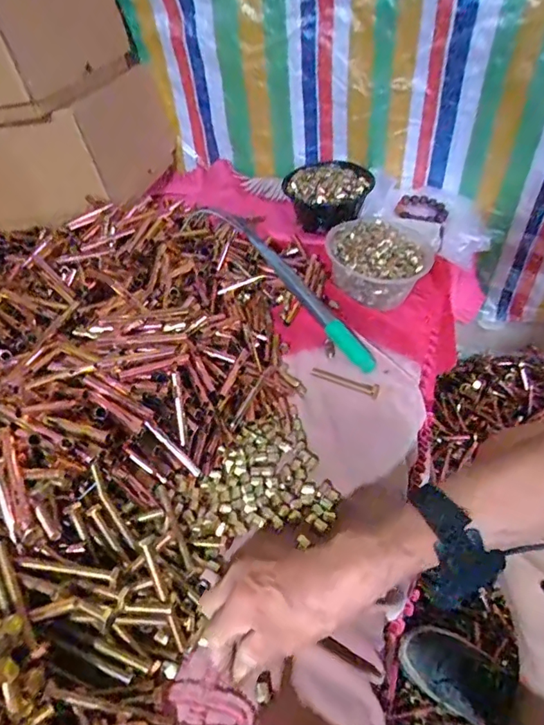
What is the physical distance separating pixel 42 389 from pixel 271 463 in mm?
263

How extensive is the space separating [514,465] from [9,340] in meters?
0.575

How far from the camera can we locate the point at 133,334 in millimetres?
564

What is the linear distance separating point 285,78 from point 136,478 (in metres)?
0.751

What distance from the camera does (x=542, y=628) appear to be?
513 mm

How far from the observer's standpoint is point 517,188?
2.891ft

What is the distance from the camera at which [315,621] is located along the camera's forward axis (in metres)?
0.367

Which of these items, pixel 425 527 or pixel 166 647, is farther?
pixel 166 647

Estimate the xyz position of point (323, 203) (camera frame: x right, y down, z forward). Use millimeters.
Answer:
(92, -282, 867)

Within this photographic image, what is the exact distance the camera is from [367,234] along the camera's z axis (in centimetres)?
76.1

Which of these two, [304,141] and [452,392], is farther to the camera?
[452,392]

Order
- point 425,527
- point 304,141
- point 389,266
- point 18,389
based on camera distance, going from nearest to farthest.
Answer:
point 425,527, point 18,389, point 389,266, point 304,141

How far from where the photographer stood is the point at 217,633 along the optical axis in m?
0.376

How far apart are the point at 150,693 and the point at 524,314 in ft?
3.420

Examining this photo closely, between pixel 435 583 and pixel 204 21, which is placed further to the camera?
pixel 204 21

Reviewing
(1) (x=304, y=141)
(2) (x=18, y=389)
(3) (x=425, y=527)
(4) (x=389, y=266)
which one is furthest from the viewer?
(1) (x=304, y=141)

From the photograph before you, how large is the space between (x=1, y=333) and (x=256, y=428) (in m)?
0.341

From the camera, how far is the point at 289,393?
630mm

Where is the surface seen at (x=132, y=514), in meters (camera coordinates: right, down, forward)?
(-0.147, 0.160, 0.515)

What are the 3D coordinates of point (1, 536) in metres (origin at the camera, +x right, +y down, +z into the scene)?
(-0.242, 0.156, 0.438)

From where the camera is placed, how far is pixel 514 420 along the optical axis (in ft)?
3.472

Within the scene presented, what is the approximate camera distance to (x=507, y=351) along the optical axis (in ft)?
4.056

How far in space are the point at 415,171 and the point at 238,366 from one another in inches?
23.26
